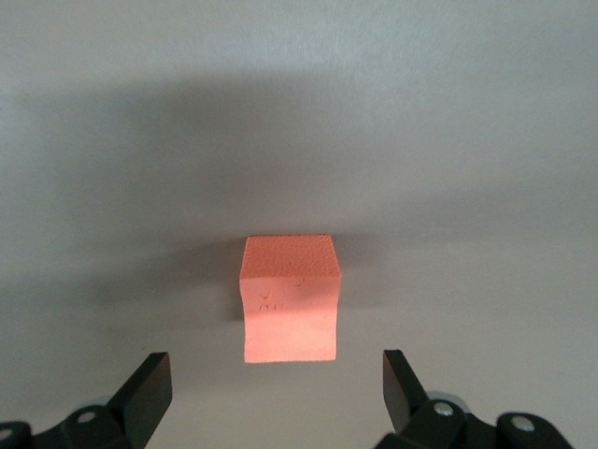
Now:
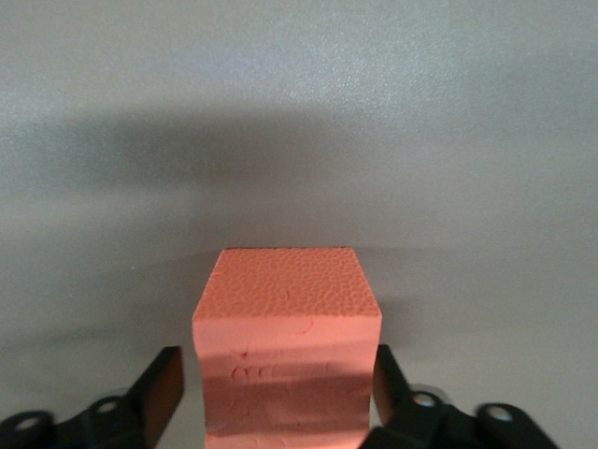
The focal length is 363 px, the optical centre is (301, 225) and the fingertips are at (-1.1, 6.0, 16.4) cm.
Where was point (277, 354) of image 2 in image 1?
[287, 295]
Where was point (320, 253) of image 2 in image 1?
[310, 239]
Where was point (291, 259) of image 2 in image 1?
[291, 243]
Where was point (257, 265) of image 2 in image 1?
[270, 247]
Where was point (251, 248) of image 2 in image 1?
[266, 235]
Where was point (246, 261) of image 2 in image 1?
[263, 244]
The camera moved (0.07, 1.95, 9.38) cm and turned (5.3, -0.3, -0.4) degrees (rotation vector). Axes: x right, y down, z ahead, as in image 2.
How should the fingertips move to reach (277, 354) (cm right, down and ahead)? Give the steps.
Same point in image 1: (287, 295)
Lens distortion: small
Corrected for the turn = (287, 295) rotated by (-5.3, 0.3, 0.4) degrees = (288, 330)
Shift in y = 330 − 354 = -24 px
Pixels from centre = 330 − 225 = 105 px
Depth = (focal length × move down − pixels from centre × move ahead) ÷ shift = (363 × 1.95 − 105 × 9.38) ÷ (-24) = (707.85 − 984.9) ÷ (-24) = -277.05 ÷ (-24) = 11.5 cm
Right of the camera = (x − centre x) × depth ÷ focal length = (277 − 301) × 11.5 ÷ 363 = -0.8 cm
Down from the camera = (y − centre y) × depth ÷ focal length = (354 − 225) × 11.5 ÷ 363 = 4.1 cm
Offset = (right, down, depth) − fingertips = (-0.8, 4.1, 11.5) − (-1.1, 6.0, 16.4) = (0.3, -1.9, -4.9) cm
Between the fingers? no
